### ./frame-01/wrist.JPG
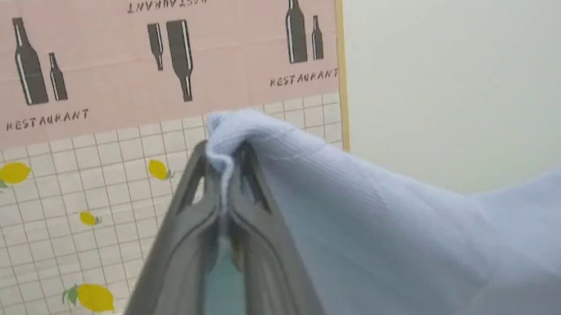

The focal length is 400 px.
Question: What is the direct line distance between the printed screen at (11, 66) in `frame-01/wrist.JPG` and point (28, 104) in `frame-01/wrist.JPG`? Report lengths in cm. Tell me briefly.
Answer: Around 8.3 centimeters.

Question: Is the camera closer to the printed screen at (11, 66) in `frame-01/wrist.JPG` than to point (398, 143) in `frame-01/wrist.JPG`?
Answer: Yep.

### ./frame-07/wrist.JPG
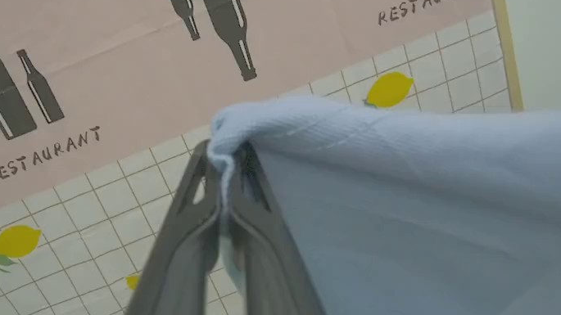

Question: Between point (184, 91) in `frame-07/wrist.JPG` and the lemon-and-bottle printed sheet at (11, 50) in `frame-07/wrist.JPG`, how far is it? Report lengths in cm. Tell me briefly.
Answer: It's about 22.7 centimeters.

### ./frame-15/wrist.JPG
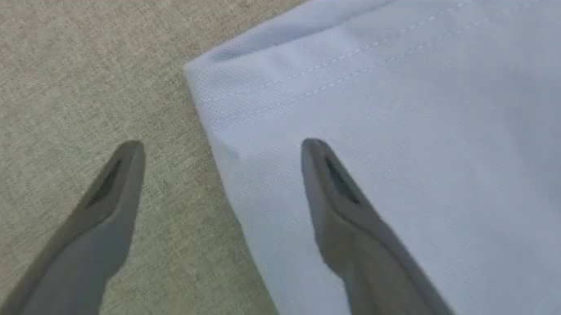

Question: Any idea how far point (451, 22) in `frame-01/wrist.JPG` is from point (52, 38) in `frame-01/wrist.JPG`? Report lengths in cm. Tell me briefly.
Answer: That's roughly 112.2 centimeters.

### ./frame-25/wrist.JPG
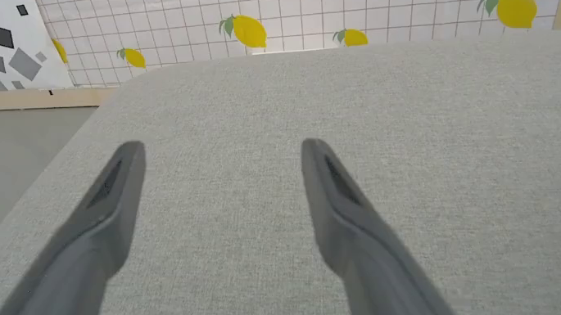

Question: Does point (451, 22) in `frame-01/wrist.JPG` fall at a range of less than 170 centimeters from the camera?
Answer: Yep.

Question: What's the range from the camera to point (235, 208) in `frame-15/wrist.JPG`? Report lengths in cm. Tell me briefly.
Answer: Around 13.0 centimeters.

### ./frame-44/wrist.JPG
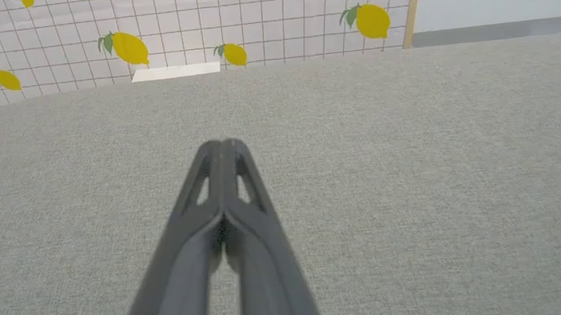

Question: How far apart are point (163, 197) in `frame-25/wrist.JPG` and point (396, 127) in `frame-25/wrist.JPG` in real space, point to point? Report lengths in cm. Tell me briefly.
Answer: Around 19.4 centimeters.

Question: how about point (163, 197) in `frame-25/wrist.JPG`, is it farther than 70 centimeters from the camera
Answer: Nope.

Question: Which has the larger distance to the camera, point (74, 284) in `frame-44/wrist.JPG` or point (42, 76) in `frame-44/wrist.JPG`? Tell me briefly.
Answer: I think point (42, 76) in `frame-44/wrist.JPG`.

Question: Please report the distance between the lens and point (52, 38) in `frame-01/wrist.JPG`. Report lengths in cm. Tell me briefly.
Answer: About 72.7 centimeters from the camera.

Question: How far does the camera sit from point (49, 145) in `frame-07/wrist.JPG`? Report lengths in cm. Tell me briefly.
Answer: Depth: 49.6 centimeters.

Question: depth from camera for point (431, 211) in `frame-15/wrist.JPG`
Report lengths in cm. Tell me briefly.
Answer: That's 13.7 centimeters.

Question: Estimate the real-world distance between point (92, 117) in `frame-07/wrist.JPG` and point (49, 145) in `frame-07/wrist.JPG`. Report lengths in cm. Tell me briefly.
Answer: Around 7.2 centimeters, point to point.

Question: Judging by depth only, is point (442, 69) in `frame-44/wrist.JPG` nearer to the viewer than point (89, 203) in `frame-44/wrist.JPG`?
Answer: Nope.

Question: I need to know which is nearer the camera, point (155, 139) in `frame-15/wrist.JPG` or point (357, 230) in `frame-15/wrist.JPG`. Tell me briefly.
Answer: The closer one is point (357, 230) in `frame-15/wrist.JPG`.

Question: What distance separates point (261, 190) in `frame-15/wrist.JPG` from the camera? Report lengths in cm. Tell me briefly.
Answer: Looks like 13.0 centimeters.

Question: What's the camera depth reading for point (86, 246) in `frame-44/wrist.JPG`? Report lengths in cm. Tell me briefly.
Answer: About 26.4 centimeters from the camera.

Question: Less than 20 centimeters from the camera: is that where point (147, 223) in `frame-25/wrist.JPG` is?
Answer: Nope.

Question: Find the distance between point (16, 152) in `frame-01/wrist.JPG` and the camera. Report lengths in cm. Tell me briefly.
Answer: It's 76.7 centimeters away.

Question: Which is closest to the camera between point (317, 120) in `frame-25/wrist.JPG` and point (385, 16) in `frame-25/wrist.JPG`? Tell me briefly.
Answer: Point (317, 120) in `frame-25/wrist.JPG` is nearer.

